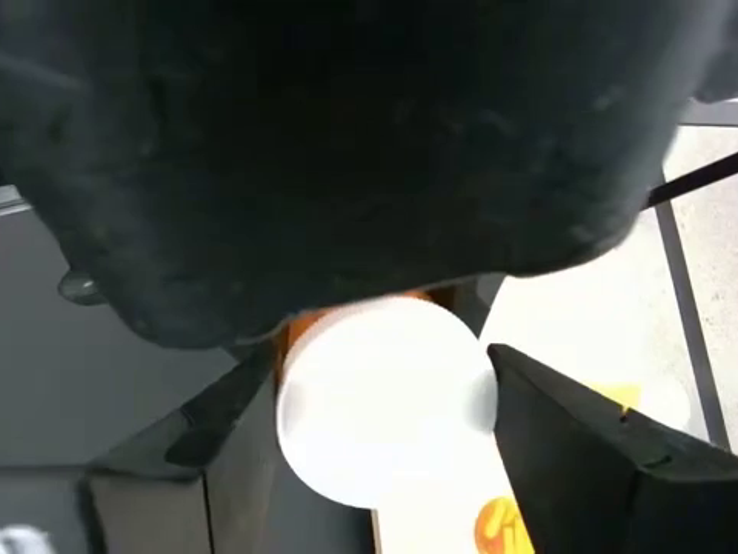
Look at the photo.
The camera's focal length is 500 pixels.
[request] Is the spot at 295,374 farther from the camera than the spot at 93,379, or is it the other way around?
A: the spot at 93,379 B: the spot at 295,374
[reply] A: the spot at 93,379
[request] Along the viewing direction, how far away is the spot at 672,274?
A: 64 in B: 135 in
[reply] A: 64 in
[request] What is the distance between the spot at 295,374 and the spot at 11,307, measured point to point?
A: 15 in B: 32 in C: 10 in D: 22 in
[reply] C: 10 in
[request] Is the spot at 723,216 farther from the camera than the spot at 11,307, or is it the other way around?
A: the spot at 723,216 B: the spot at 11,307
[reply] A: the spot at 723,216
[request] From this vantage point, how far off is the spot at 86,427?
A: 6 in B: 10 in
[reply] B: 10 in
